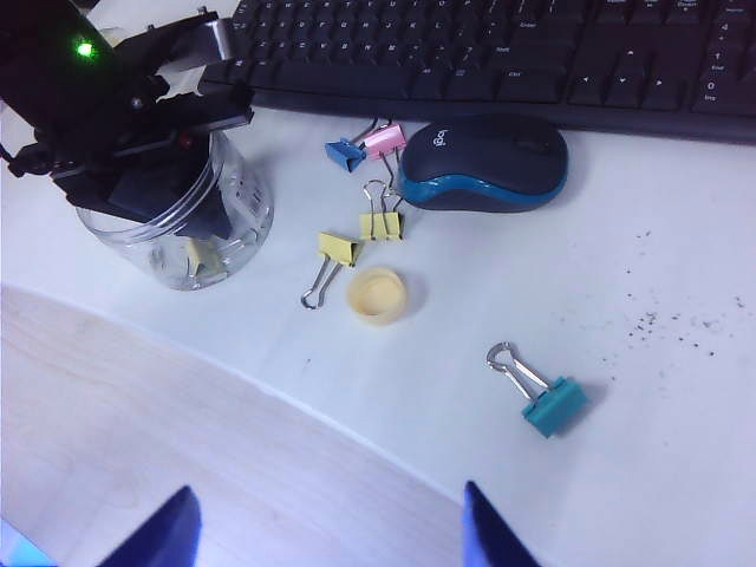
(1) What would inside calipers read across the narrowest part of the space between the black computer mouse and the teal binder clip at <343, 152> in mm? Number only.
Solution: 50
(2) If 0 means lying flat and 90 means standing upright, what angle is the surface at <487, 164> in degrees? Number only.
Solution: 23
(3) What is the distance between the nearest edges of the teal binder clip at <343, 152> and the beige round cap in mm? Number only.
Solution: 87
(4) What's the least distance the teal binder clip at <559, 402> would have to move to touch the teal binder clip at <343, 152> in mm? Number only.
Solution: 170
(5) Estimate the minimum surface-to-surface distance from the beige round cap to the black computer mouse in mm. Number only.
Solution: 41
